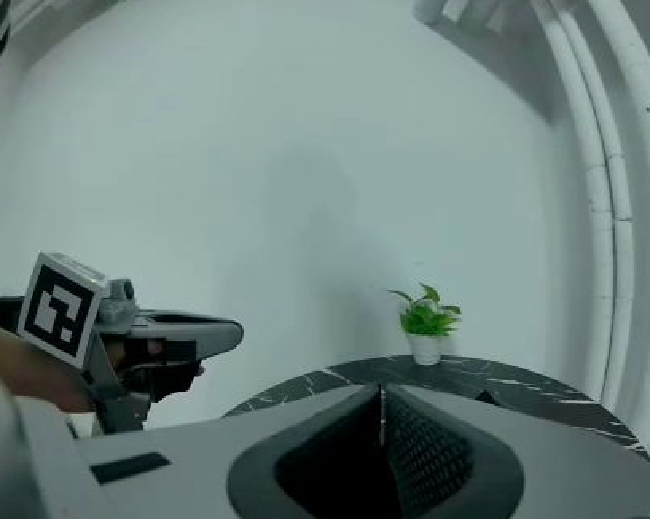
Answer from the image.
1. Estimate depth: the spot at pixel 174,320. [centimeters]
around 24.8 cm
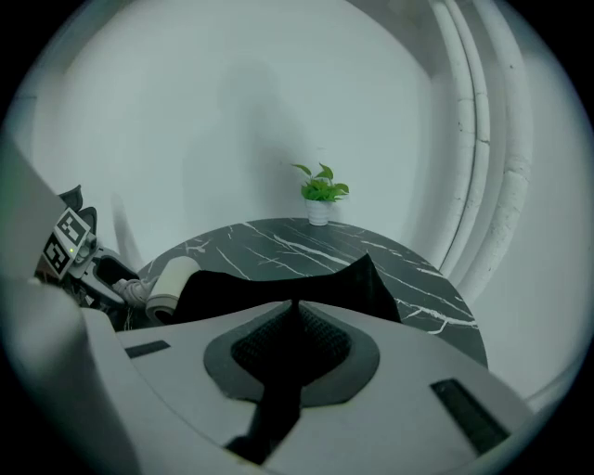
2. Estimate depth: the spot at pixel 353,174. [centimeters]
around 54.5 cm
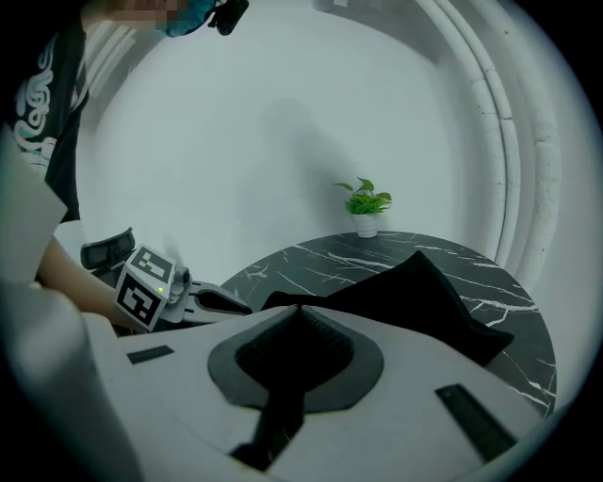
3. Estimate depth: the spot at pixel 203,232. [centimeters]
around 68.2 cm
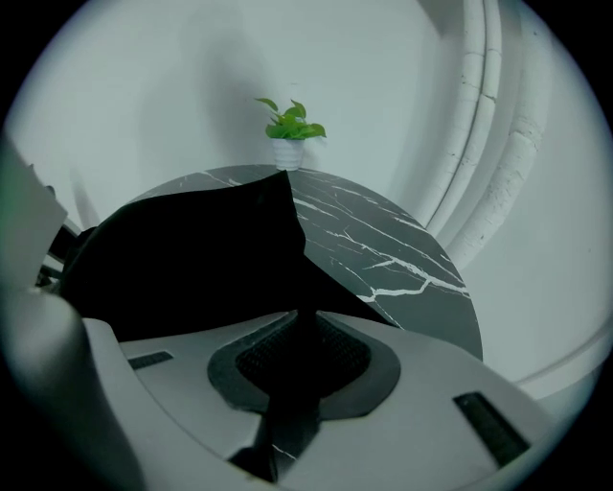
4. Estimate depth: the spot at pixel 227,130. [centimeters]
around 37.7 cm
